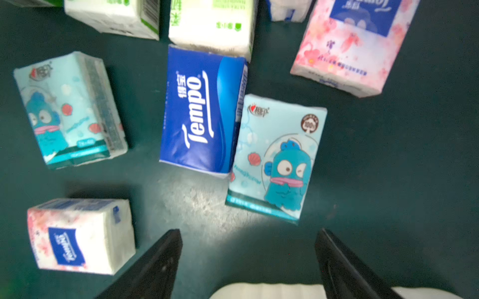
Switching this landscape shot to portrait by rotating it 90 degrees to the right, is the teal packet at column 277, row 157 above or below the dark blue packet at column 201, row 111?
below
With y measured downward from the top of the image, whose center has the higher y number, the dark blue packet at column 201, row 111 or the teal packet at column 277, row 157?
the teal packet
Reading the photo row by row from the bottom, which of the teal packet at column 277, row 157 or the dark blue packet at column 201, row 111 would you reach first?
the teal packet
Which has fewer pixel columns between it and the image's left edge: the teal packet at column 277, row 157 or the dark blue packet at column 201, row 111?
the dark blue packet
